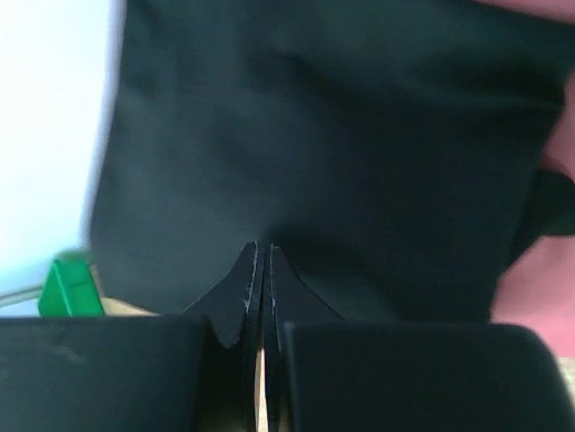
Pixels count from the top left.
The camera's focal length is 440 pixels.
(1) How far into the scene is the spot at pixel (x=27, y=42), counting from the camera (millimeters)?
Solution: 315
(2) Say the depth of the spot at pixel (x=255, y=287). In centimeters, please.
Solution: 9.8
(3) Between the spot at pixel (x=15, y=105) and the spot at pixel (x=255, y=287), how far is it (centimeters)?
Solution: 38.4
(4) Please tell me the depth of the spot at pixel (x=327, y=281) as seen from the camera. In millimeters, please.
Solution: 163
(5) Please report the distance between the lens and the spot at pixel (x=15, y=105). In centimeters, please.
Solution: 37.6
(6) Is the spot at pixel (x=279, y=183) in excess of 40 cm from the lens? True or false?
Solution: False.
